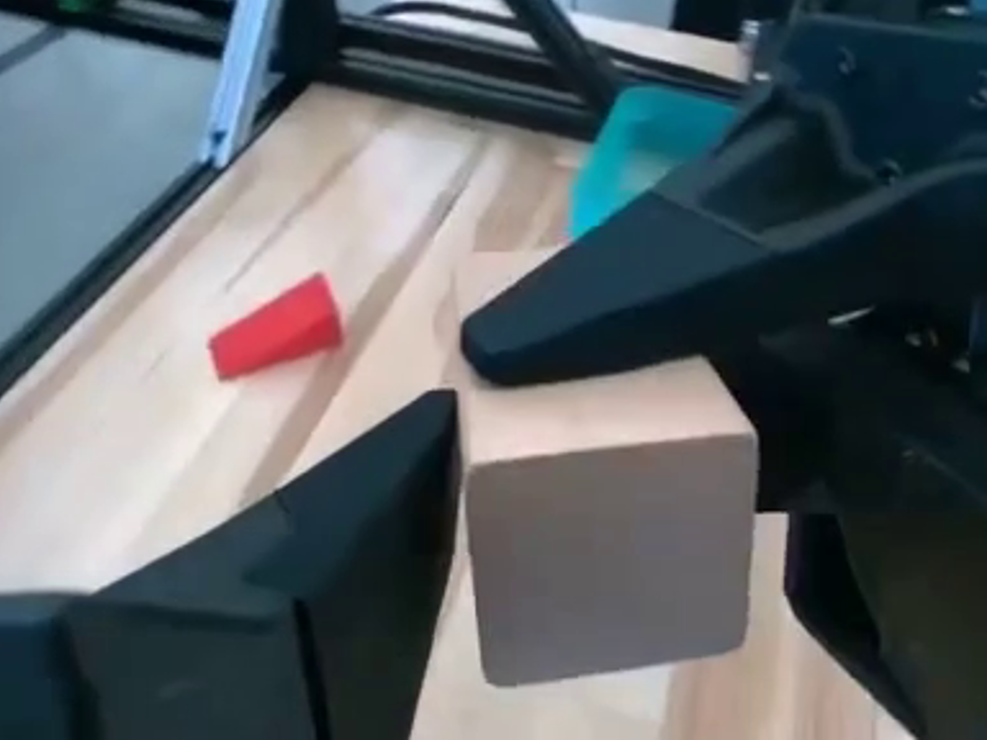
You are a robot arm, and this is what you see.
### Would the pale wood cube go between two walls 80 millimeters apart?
yes

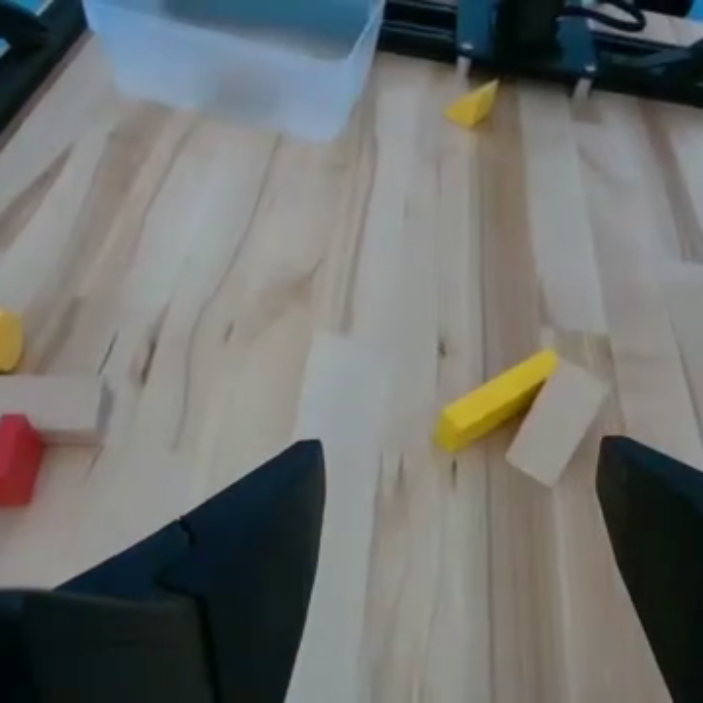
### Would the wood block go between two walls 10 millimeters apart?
no

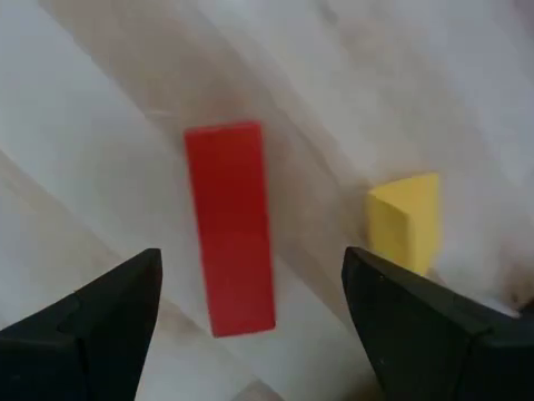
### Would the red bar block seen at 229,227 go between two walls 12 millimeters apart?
no

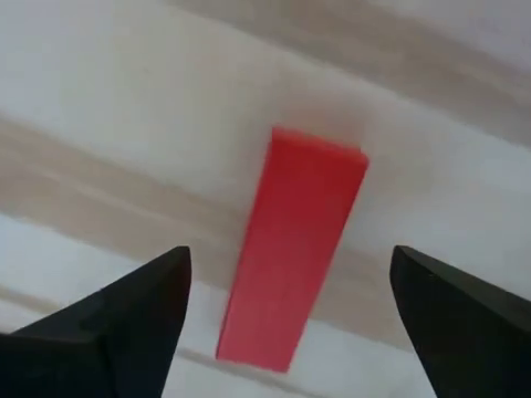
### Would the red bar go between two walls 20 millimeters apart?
no

